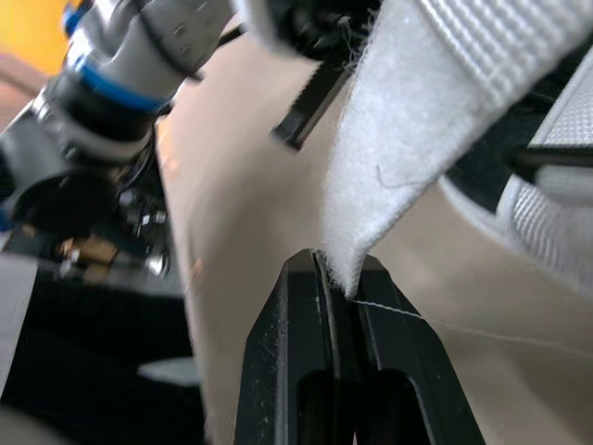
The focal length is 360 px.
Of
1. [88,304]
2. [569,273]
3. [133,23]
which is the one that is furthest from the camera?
[88,304]

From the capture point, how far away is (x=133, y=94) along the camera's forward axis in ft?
0.649

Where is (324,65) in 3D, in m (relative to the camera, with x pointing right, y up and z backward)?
(0.011, 0.060, -0.135)

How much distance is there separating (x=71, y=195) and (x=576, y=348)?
26.3cm

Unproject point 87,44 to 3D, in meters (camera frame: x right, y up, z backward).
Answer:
(-0.107, 0.092, -0.182)

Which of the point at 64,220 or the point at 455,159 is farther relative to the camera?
the point at 64,220

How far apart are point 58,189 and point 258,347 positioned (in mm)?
215

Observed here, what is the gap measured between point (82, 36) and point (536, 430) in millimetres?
252

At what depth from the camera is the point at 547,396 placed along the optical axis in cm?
10.4

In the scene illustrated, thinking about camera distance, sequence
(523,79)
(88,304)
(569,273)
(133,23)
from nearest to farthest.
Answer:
(523,79), (569,273), (133,23), (88,304)

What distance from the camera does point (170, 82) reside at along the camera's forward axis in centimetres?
20.2

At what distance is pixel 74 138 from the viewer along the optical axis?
208 millimetres

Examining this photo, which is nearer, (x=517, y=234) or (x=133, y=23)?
(x=517, y=234)

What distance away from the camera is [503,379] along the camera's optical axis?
0.113m

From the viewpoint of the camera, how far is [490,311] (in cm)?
12.5

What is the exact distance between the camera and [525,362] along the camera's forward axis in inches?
4.39

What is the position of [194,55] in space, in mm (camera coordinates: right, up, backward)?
(-55, 91, -193)

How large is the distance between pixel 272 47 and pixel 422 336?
118 mm

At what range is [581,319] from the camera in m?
0.107

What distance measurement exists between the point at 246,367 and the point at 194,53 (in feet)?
0.595

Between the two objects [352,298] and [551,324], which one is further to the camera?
[551,324]

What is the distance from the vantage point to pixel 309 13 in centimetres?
12.2

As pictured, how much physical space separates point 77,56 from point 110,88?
0.90 inches
